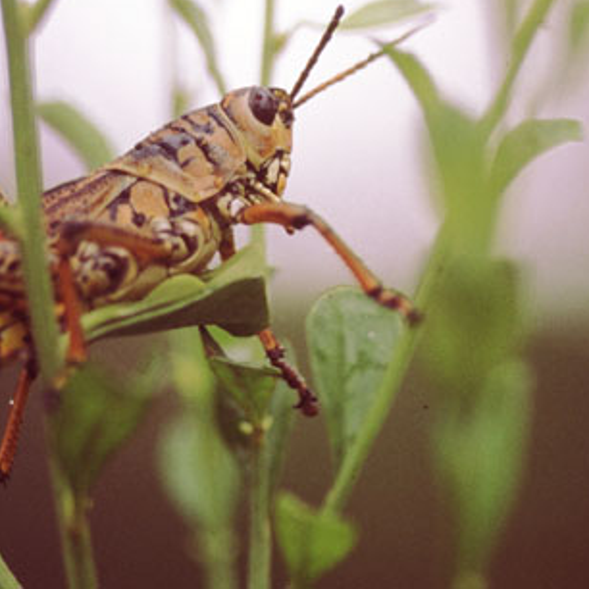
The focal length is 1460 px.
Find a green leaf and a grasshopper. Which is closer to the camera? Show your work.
Green leaf: pixel (486, 457), depth: about 14.6 cm
Grasshopper: pixel (93, 239), depth: about 18.0 cm
Depths: 14.6 < 18.0
Closer: green leaf
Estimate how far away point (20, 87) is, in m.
0.138
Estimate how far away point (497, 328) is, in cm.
14.5
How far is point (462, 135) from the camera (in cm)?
14.4
